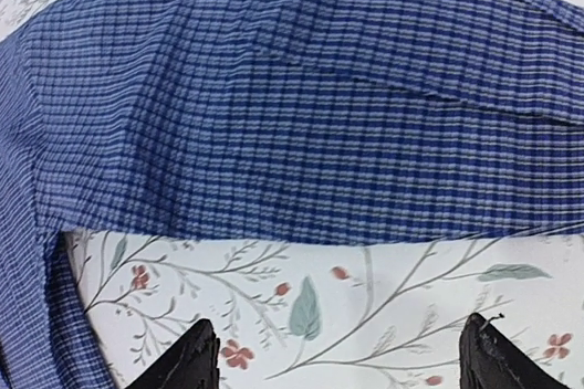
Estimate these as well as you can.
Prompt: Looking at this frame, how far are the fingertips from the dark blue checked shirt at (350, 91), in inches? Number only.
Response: 4.6

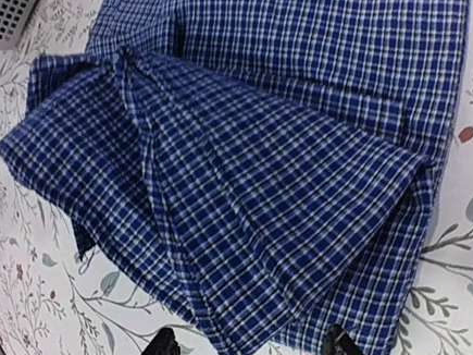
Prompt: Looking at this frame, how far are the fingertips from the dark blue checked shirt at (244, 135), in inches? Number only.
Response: 3.2

